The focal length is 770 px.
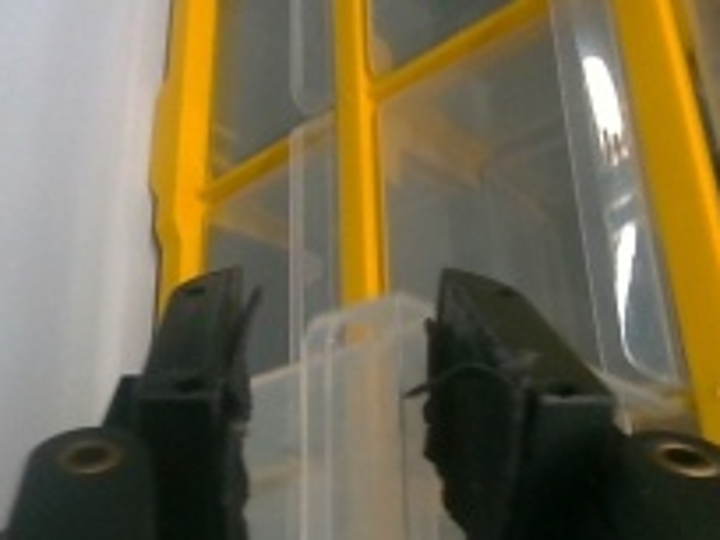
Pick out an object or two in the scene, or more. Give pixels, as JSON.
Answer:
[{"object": "clear drawer", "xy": [365, 457]}]

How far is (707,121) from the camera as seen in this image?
0.616 feet

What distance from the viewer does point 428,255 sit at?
229mm

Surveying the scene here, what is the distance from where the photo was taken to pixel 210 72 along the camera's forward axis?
34.7 cm

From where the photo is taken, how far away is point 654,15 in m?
0.20

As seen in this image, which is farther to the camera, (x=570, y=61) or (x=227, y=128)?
(x=227, y=128)

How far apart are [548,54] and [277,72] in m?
0.13

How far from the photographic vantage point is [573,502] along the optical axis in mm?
76

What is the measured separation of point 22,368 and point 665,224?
21.1 centimetres

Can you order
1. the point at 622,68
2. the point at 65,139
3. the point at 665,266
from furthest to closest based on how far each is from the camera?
1. the point at 65,139
2. the point at 622,68
3. the point at 665,266

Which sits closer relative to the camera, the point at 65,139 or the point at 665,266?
the point at 665,266

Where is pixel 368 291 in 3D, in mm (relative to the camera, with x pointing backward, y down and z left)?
(-234, 7, -2)

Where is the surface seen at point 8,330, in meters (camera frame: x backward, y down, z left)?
(-0.263, 0.022, 0.127)

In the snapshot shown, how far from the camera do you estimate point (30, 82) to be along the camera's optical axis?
0.988 feet

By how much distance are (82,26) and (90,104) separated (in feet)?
0.13

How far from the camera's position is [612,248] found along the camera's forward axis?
0.589 ft

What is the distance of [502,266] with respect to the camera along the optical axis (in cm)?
21.1

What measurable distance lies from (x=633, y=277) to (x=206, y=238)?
184 mm
